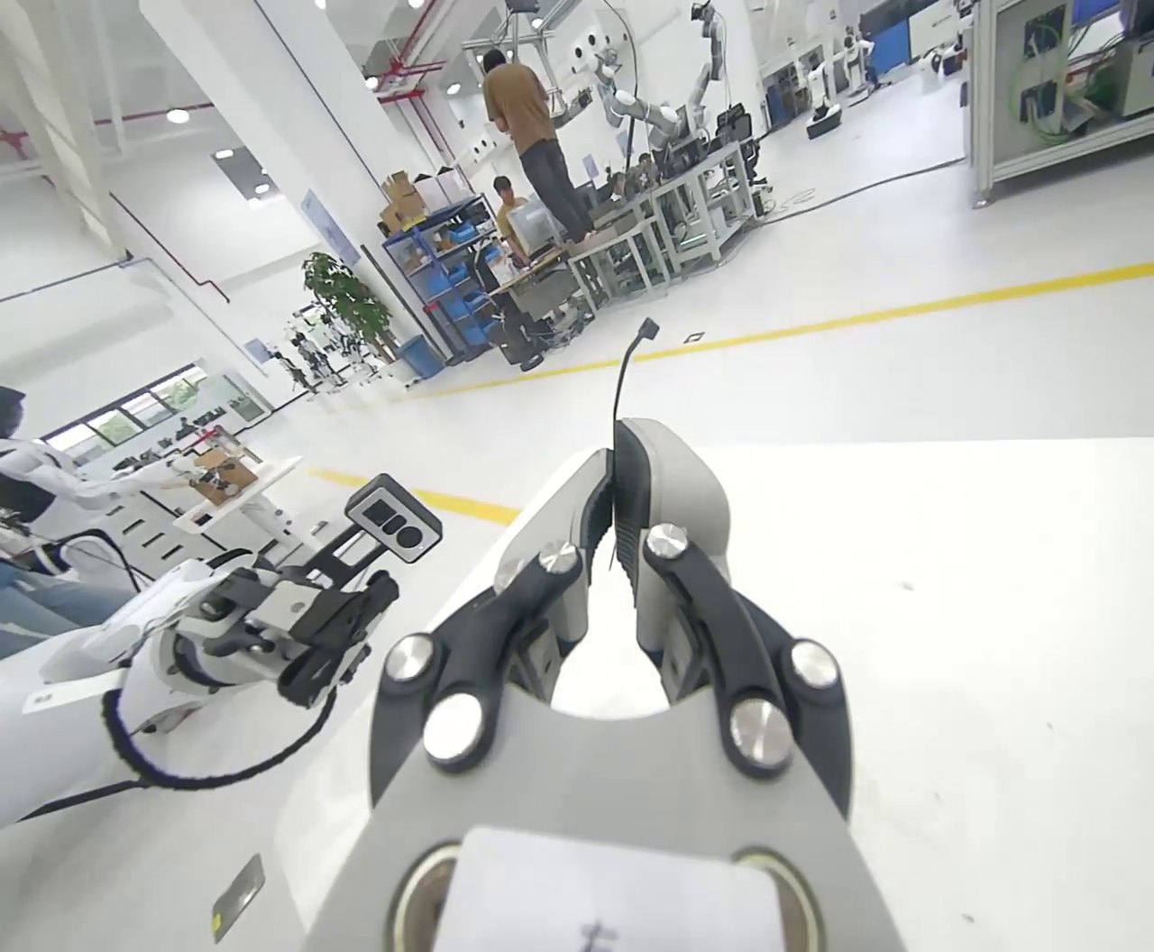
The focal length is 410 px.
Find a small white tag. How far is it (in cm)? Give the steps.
Position in the image: (523, 891)
Edge pixels: (450, 889), (775, 889)
Span in pixels = 775 − 450 = 325 px
Actual span ≈ 3.6 cm
Distance = focal length × actual span / span in pixels = 410 × 3.6 / 325 = 4.5 cm
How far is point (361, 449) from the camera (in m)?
4.248
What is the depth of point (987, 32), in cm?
190.0
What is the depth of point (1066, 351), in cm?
124.7
